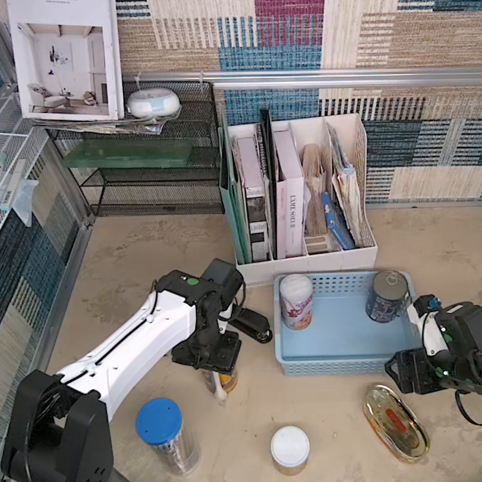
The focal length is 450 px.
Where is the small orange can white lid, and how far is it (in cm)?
(289, 446), 77.8 cm
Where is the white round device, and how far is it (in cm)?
(150, 101), 86.9 cm
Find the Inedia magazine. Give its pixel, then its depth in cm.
(66, 22), 78.1 cm
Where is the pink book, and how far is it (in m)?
(290, 236), 1.047 m
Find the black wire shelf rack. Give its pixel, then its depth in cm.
(163, 159), 95.7 cm
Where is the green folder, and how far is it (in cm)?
(230, 194), 84.3 cm
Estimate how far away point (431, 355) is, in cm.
70.6
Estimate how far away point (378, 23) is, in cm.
89.0
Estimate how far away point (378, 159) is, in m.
1.163
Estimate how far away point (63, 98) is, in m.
0.815
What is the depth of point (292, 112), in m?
1.054
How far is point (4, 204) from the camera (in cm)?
75.9
